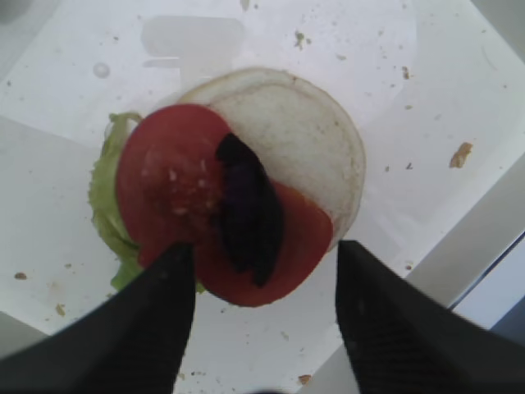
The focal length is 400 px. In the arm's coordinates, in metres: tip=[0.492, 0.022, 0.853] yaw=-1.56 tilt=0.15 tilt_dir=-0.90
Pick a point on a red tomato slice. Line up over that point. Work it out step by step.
Red tomato slice: pixel (169, 188)
Where the gripper would land: (259, 242)
Gap right in the picture ≈ -0.031 m
Gap up in the picture ≈ 0.017 m
Picture right, in the arm's axes = (cos(yaw), sin(yaw)) = (cos(-1.56), sin(-1.56)) = (0.011, -1.000)
Picture up, in the arm's axes = (-sin(yaw), cos(yaw)) = (1.000, 0.011)
Move = gap right × picture right + gap up × picture up = -0.031 × (0.011, -1.000) + 0.017 × (1.000, 0.011) = (0.017, 0.031) m
Target = tip + move = (0.492, 0.022) + (0.017, 0.031) = (0.509, 0.053) m
Length of the move = √(0.017² + 0.031²) = 0.035 m
Already lined up (within 0.02 m)? 0.035 ≥ 0.02, so no
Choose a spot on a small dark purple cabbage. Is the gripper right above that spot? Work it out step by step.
Small dark purple cabbage: pixel (250, 212)
Where the gripper would land: (259, 242)
Gap right in the picture ≈ -0.003 m
Gap up in the picture ≈ 0.011 m
Picture right, in the arm's axes = (cos(yaw), sin(yaw)) = (cos(-1.56), sin(-1.56)) = (0.011, -1.000)
Picture up, in the arm's axes = (-sin(yaw), cos(yaw)) = (1.000, 0.011)
Move = gap right × picture right + gap up × picture up = -0.003 × (0.011, -1.000) + 0.011 × (1.000, 0.011) = (0.011, 0.003) m
Target = tip + move = (0.492, 0.022) + (0.011, 0.003) = (0.503, 0.025) m
Length of the move = √(0.011² + 0.003²) = 0.011 m
Lined up (within 0.02 m)? 0.011 < 0.02, so yes
